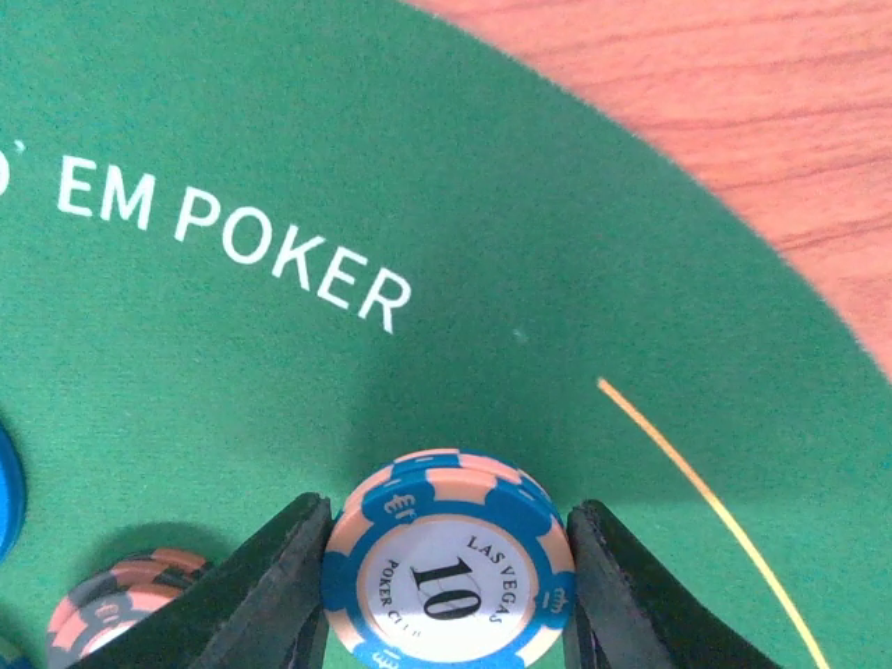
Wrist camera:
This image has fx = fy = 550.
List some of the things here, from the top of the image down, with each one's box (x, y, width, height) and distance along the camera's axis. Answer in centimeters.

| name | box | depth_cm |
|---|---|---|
| green poker mat | [0, 0, 892, 668] | 10.2 |
| blue poker chip | [355, 447, 205, 73] | 9.1 |
| blue poker chip | [322, 460, 254, 209] | 8.8 |

